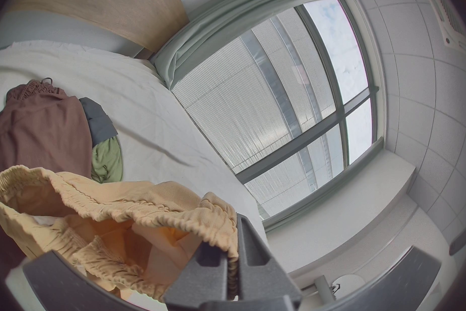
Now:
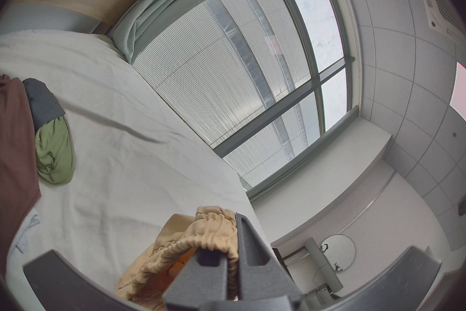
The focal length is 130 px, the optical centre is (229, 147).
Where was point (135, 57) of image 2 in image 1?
[174, 84]
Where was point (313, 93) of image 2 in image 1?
[338, 124]
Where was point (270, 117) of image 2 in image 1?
[296, 147]
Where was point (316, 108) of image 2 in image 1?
[341, 139]
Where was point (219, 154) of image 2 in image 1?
[241, 180]
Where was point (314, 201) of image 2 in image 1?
[332, 236]
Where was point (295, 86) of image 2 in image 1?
[322, 114]
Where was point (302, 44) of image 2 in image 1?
[327, 76]
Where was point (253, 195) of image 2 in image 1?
[270, 225]
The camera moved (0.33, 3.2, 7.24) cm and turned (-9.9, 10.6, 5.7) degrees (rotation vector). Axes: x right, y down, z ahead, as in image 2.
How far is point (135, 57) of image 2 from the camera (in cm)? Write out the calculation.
Same point in image 1: (174, 84)
Lens distortion: too large to triangulate
Depth by eye ≈ 72.4 cm
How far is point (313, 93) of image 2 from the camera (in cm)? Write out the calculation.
Same point in image 1: (338, 124)
Lens distortion: too large to triangulate
Depth by eye ≈ 151.6 cm
